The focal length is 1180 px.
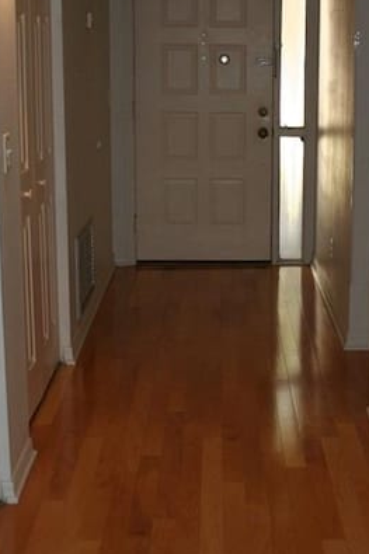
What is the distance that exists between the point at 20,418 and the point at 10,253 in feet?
1.97

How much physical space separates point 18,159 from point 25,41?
1.76 ft

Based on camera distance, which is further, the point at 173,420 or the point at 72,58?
the point at 72,58

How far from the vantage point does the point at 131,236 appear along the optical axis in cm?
806

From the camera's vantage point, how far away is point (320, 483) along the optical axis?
4.19 m

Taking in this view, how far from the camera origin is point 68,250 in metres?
5.65

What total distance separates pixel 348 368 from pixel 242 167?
2.66m

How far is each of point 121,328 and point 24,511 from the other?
7.94 feet

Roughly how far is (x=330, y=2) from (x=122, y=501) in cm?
392

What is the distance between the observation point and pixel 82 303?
6127mm

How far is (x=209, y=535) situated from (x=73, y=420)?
4.04 ft

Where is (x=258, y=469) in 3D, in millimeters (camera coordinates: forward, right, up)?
(4318, 274, -708)

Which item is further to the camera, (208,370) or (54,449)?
(208,370)

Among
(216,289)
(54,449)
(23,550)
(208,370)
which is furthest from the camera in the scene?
(216,289)

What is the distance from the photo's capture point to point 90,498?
13.3 ft

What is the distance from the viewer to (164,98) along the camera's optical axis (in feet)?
25.9

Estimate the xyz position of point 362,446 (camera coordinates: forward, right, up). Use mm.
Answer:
(4552, 695, -663)

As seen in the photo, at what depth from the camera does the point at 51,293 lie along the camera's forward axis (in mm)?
5381

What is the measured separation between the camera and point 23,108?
4597 mm

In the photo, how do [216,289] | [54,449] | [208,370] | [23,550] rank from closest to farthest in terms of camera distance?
[23,550]
[54,449]
[208,370]
[216,289]

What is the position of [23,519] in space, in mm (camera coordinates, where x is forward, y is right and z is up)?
(3902, -528, -797)

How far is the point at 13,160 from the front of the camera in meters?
4.20

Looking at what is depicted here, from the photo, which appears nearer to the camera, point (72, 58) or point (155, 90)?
point (72, 58)
